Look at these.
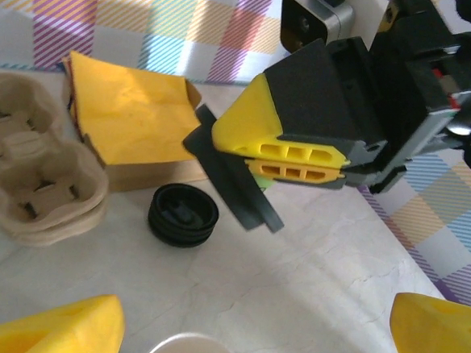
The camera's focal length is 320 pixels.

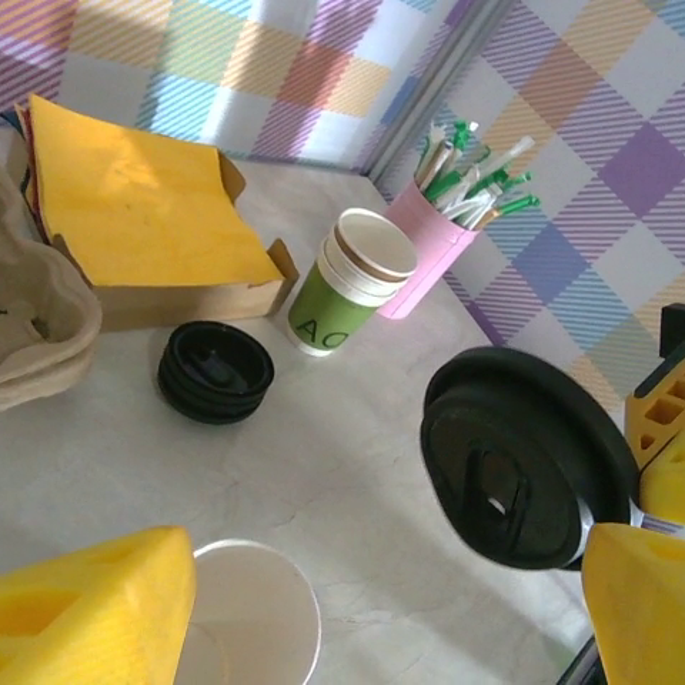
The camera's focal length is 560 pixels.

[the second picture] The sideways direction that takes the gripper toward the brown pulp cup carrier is left.
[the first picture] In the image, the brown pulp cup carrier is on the left.
